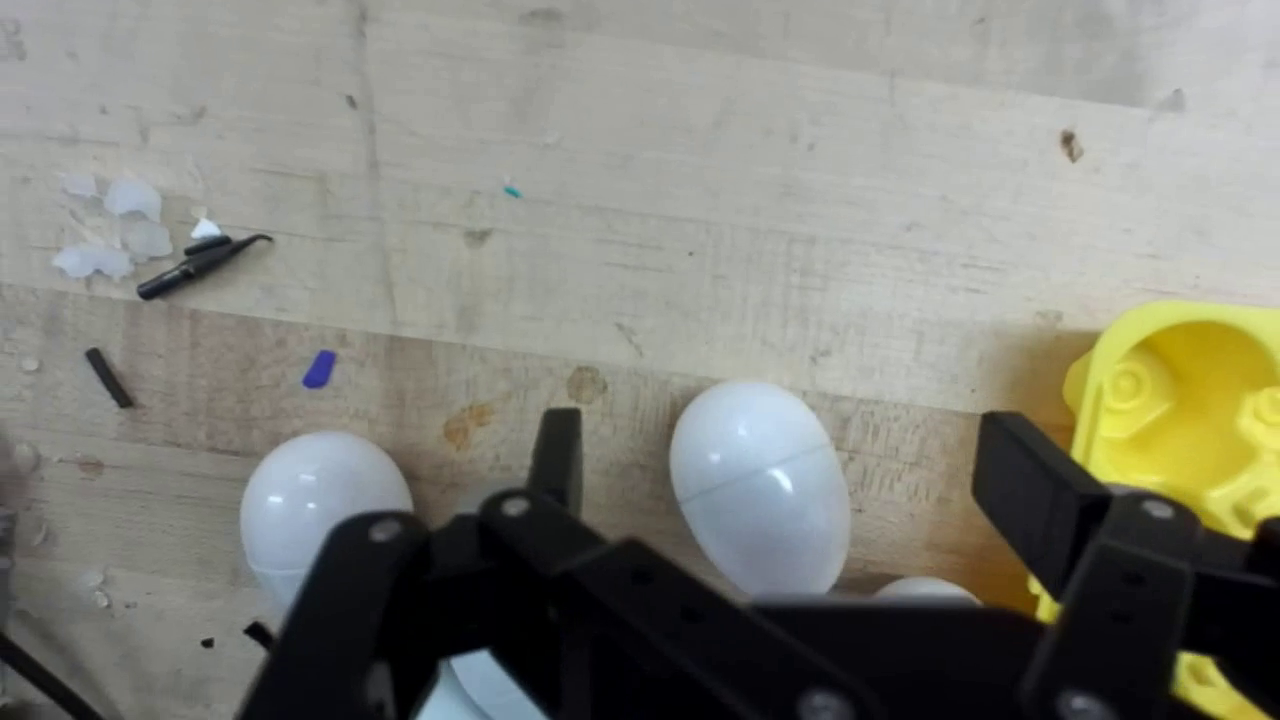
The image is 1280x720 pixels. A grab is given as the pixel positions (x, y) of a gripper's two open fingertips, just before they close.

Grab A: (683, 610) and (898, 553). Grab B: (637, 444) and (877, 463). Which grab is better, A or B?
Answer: B

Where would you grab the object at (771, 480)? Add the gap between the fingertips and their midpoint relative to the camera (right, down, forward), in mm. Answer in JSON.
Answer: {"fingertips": [[645, 500], [867, 438]], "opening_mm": 69, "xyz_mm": [33, 32, 219]}

